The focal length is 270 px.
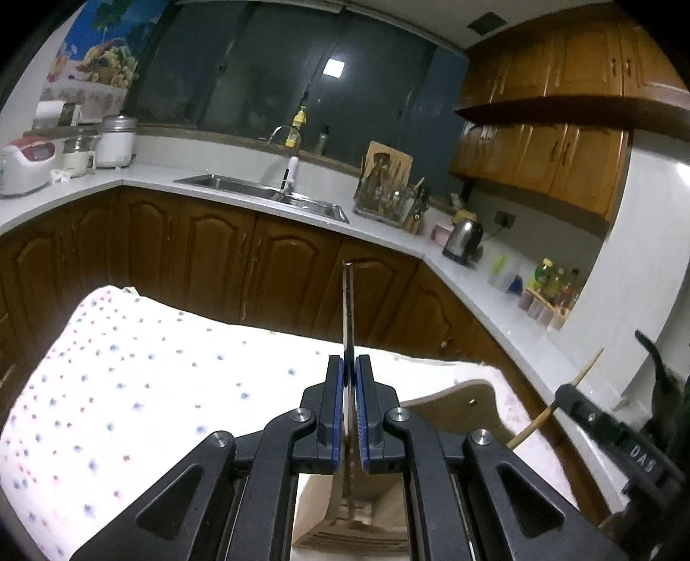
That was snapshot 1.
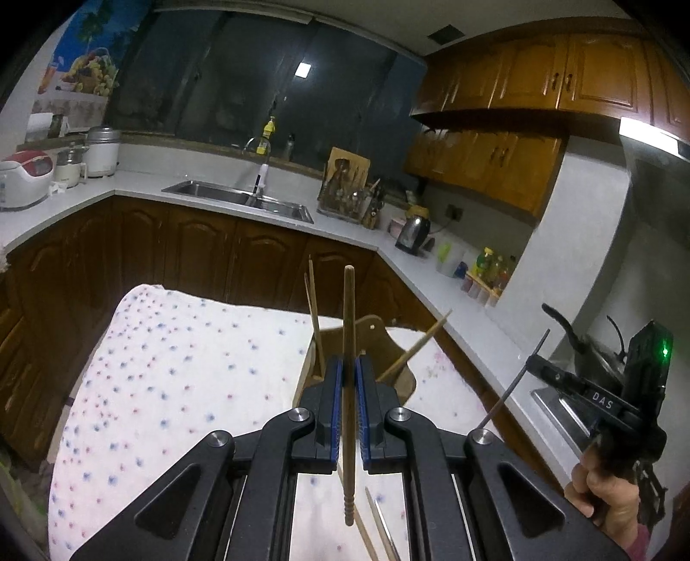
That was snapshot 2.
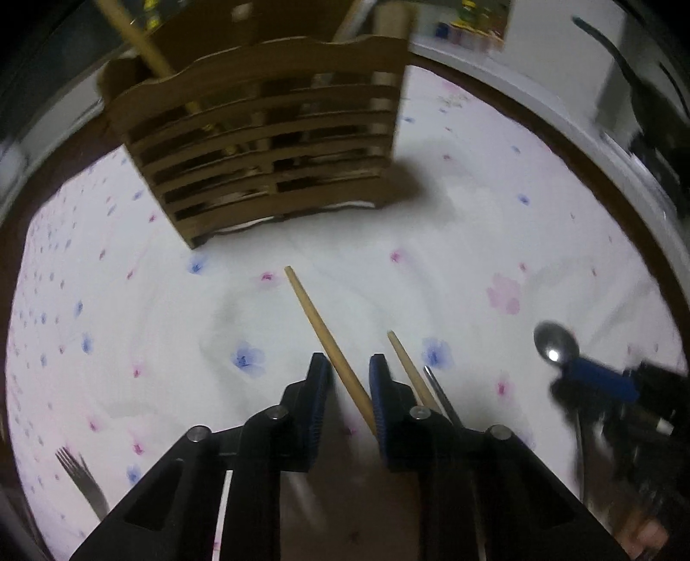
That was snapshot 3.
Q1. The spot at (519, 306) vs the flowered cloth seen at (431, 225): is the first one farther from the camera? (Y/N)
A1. N

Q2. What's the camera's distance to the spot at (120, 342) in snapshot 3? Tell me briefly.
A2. Approximately 12 cm.

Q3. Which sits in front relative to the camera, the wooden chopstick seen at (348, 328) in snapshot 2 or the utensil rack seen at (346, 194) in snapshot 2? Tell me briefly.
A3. The wooden chopstick is nearer.

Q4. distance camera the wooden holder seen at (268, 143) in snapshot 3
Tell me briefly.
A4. Looks like 11 cm.

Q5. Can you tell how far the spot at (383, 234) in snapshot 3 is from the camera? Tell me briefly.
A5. It's roughly 15 cm from the lens.

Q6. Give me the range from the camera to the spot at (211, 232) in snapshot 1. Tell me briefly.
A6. About 94 cm from the camera.

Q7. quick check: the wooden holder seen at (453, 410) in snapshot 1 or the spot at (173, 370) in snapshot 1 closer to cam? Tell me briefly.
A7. That would be the wooden holder seen at (453, 410) in snapshot 1.

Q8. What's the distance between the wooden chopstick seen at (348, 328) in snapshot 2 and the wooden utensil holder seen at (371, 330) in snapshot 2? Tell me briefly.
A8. Best guess: 26 cm.

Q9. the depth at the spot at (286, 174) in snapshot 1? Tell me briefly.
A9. Maybe 126 cm.

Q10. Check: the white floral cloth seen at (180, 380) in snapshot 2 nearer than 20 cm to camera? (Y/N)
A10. N

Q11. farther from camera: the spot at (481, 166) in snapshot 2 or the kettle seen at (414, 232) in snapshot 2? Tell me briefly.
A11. Looks like the kettle seen at (414, 232) in snapshot 2.

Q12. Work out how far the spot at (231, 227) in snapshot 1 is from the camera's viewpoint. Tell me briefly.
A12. I'd say 95 cm.

